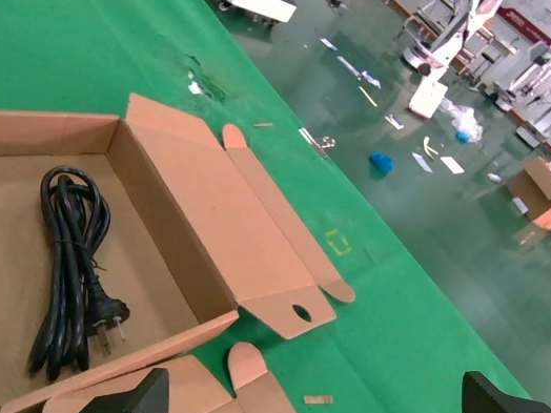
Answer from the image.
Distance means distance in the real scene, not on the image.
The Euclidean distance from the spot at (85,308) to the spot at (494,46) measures 7.45 m.
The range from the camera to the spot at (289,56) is 3.25 m.
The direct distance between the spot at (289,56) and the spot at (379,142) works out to 0.99 m.
